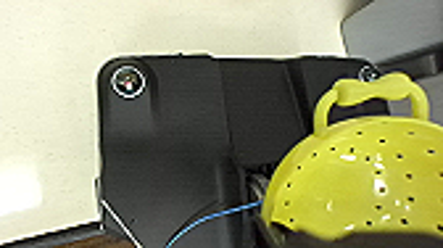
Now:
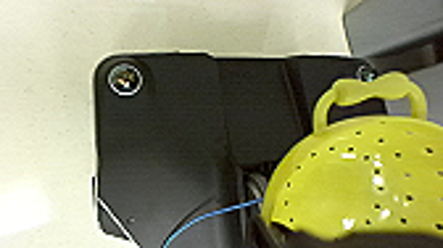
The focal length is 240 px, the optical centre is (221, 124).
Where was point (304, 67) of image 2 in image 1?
[306, 67]
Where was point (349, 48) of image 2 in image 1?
[351, 49]
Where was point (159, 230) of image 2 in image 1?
[162, 232]
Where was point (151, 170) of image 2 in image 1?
[154, 171]
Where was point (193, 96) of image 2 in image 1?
[196, 97]
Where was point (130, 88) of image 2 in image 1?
[133, 90]
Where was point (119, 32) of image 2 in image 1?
[122, 35]
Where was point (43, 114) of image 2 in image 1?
[47, 117]
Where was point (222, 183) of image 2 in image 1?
[225, 184]
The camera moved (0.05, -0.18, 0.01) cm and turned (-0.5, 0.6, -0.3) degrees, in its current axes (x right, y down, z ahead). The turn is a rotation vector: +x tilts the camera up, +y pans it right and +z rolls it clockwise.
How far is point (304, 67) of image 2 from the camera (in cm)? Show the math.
In image 1: (306, 67)
Lens distortion: small
Corrected for the turn = (306, 67) rotated by (0.5, -0.6, 0.3) degrees = (304, 65)
Shift in y = 65 - 67 = -2 px, too small to triangulate
Depth by eye ≈ 53.7 cm
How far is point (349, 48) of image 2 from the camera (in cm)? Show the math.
In image 1: (351, 49)
Lens distortion: small
Corrected for the turn = (351, 49) rotated by (0.5, -0.6, 0.3) degrees = (349, 48)
Shift in x = 349 - 349 = 0 px, too small to triangulate
Depth by eye ≈ 94.2 cm
